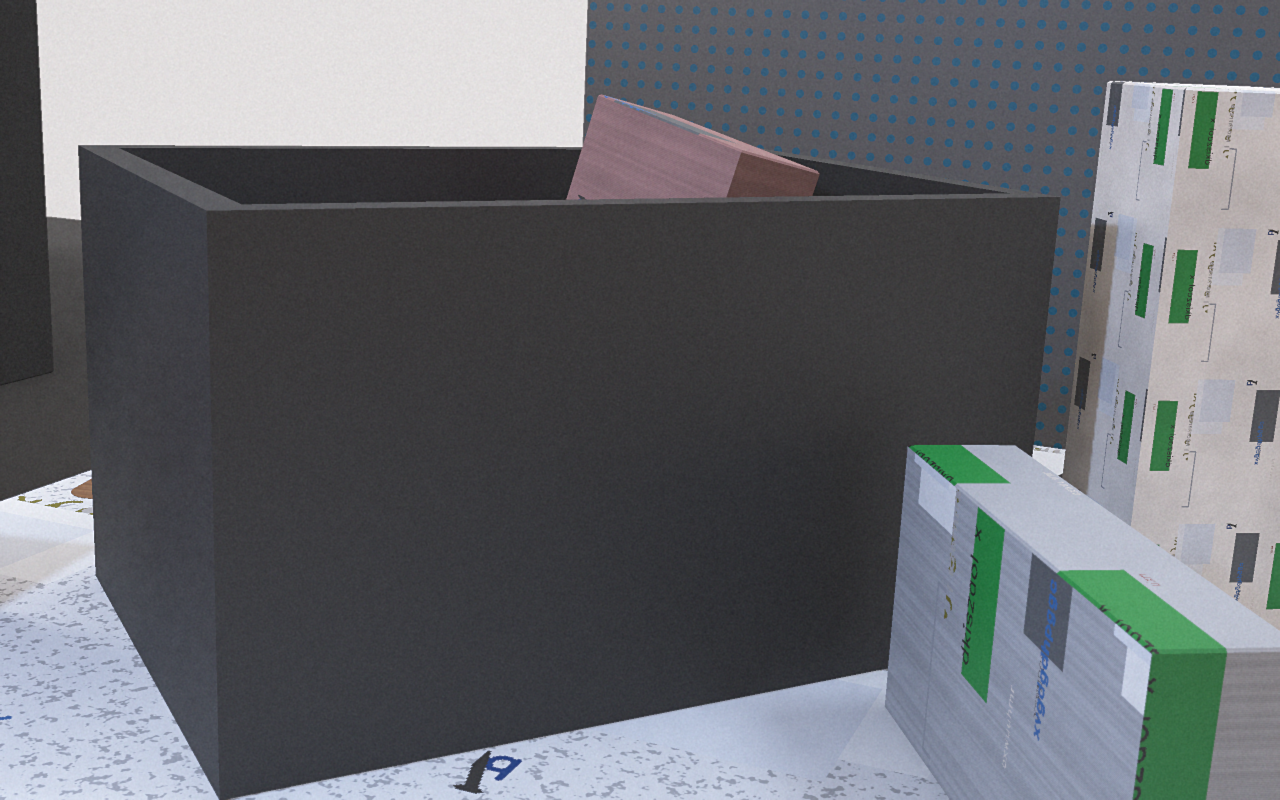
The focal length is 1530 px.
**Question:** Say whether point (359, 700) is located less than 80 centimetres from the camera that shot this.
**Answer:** Yep.

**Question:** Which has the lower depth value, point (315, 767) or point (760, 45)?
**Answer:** Should be point (315, 767).

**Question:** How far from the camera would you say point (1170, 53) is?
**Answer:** I'd estimate 107.7 centimetres.

